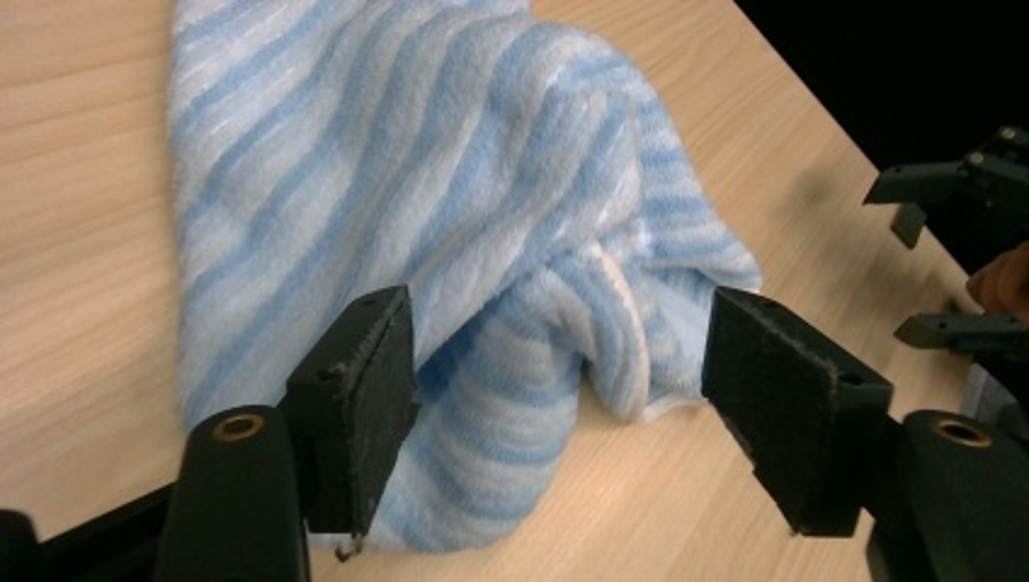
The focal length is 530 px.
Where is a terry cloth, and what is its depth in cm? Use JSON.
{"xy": [425, 146], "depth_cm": 16.1}
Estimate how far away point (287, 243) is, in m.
0.16
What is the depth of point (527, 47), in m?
0.16
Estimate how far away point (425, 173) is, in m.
0.16
